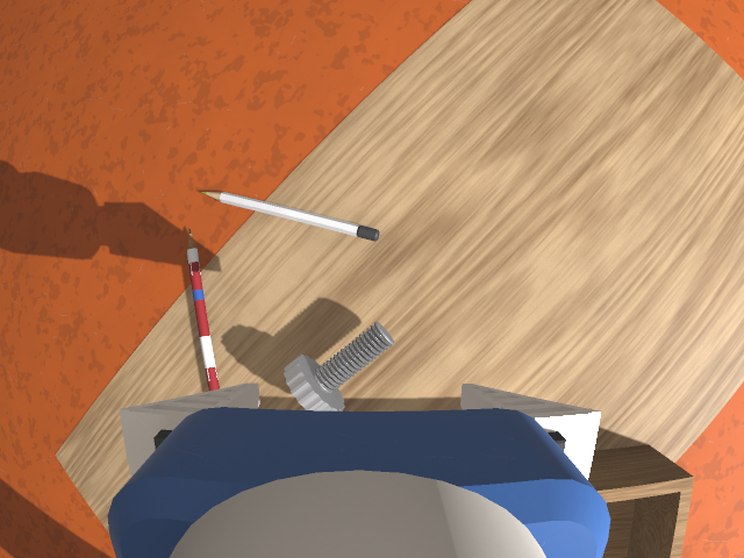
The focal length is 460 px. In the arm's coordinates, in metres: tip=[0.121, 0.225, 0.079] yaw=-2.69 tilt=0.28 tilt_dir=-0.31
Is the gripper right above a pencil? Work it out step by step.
Pencil: at (297, 215)
Spot straight below the gripper: (396, 364)
Gap right in the picture ≈ -0.058 m
Gap up in the picture ≈ 0.087 m
Picture right, in the arm's axes = (cos(yaw), sin(yaw)) = (cos(-2.69), sin(-2.69)) = (-0.900, -0.436)
Picture up, in the arm's axes = (-sin(yaw), cos(yaw)) = (0.436, -0.900)
Move = gap right * picture right + gap up * picture up = -0.058 * (-0.900, -0.436) + 0.087 * (0.436, -0.900) = (0.090, -0.053) m
New position = tip + move = (0.121, 0.225) + (0.090, -0.053) = (0.211, 0.172) m
Distance to move = sqrt(0.090^2 + (-0.053)^2) = 0.104 m
Lined up (within 0.02 m)? 0.104 >= 0.02, so no
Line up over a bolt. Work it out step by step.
Bolt: at (334, 372)
Spot straight below the gripper: (396, 364)
Gap right in the picture ≈ -0.030 m
Gap up in the picture ≈ -0.002 m
Picture right, in the arm's axes = (cos(yaw), sin(yaw)) = (cos(-2.69), sin(-2.69)) = (-0.900, -0.436)
Picture up, in the arm's axes = (-sin(yaw), cos(yaw)) = (0.436, -0.900)
Move = gap right * picture right + gap up * picture up = -0.030 * (-0.900, -0.436) + (-0.002) * (0.436, -0.900) = (0.026, 0.015) m
New position = tip + move = (0.121, 0.225) + (0.026, 0.015) = (0.147, 0.240) m
Distance to move = sqrt(0.026^2 + 0.015^2) = 0.030 m
Lined up before the move (within 0.02 m)? 0.030 >= 0.02, so no
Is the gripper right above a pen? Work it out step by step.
Pen: at (201, 315)
Spot straight below the gripper: (396, 364)
Gap right in the picture ≈ -0.121 m
Gap up in the picture ≈ 0.028 m
Picture right, in the arm's axes = (cos(yaw), sin(yaw)) = (cos(-2.69), sin(-2.69)) = (-0.900, -0.436)
Picture up, in the arm's axes = (-sin(yaw), cos(yaw)) = (0.436, -0.900)
Move = gap right * picture right + gap up * picture up = -0.121 * (-0.900, -0.436) + 0.028 * (0.436, -0.900) = (0.121, 0.028) m
New position = tip + move = (0.121, 0.225) + (0.121, 0.028) = (0.242, 0.253) m
Distance to move = sqrt(0.121^2 + 0.028^2) = 0.124 m
Lined up (within 0.02 m)? 0.124 >= 0.02, so no
